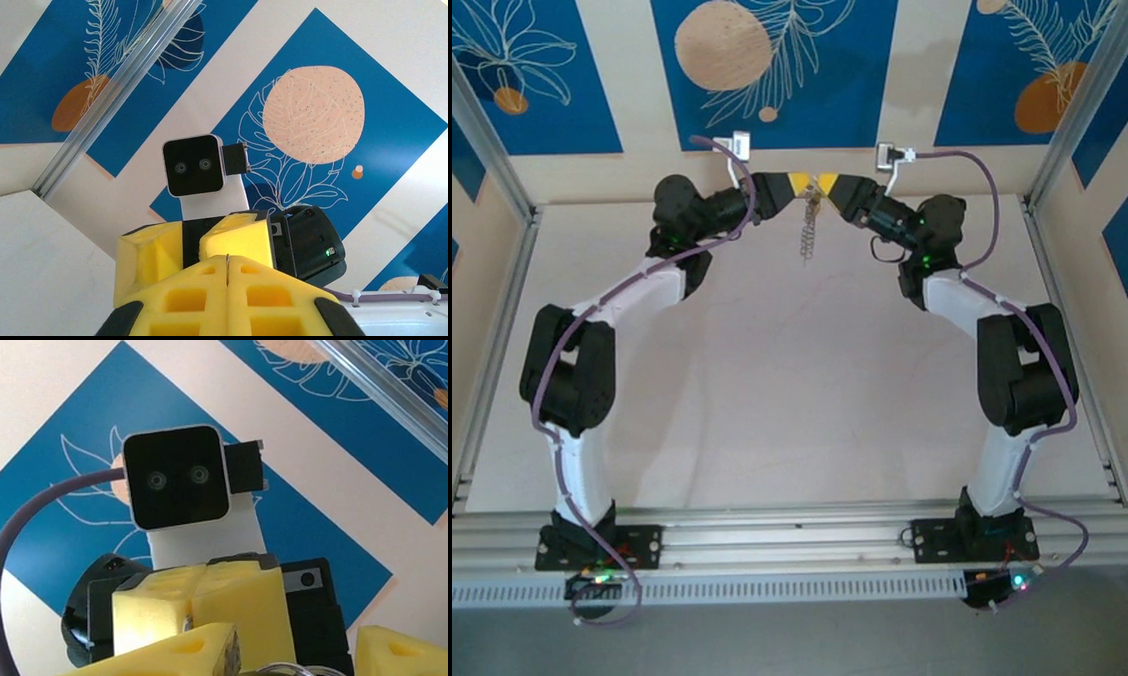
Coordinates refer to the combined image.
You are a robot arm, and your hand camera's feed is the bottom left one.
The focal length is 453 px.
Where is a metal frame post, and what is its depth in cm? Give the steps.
Location: (385, 397)
Endpoints: (346, 376), (367, 352)
Apparent size = sqrt((367 - 346)^2 + (376 - 352)^2) = 32 px
Actual size: about 5.4 cm
Distance = focal length * actual size / apparent size = 453 * 5.4 / 32 = 76.4 cm
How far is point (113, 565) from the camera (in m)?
0.258
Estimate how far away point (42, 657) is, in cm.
74.0
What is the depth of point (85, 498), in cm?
75.8
